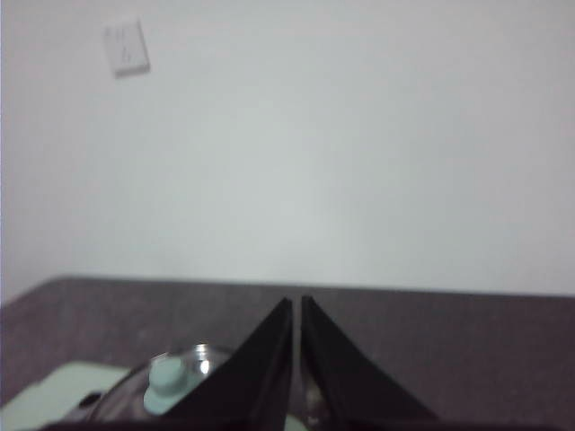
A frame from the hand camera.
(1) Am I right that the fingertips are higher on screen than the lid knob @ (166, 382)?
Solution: Yes.
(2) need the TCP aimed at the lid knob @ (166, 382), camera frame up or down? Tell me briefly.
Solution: Down from the camera's view.
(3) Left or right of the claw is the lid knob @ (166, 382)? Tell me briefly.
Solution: The answer is left.
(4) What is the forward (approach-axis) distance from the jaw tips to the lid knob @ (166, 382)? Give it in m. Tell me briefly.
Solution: That'd be 0.159 m.
